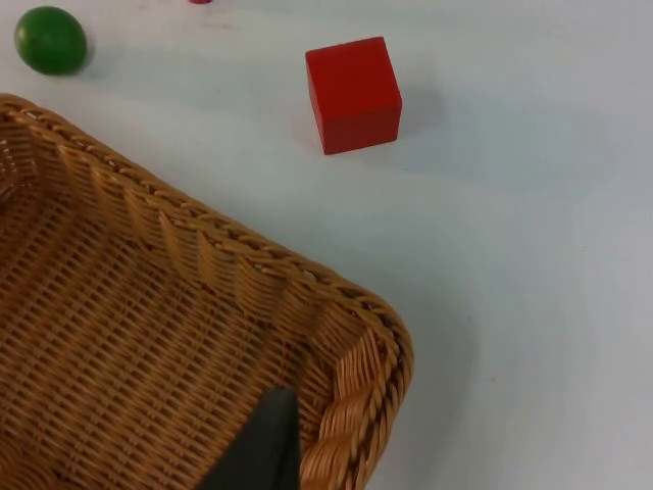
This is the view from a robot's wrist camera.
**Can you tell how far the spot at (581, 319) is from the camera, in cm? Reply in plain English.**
The spot at (581, 319) appears at a camera distance of 36.8 cm.

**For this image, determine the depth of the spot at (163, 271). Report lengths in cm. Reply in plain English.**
The spot at (163, 271) appears at a camera distance of 37.6 cm.

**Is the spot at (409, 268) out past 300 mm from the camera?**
yes

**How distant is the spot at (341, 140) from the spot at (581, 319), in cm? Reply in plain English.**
As the crow flies, the spot at (581, 319) to the spot at (341, 140) is 18.0 cm.

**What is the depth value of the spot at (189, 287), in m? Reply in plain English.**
From the viewpoint of this photo, the spot at (189, 287) is 0.370 m away.

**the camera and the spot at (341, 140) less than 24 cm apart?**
no

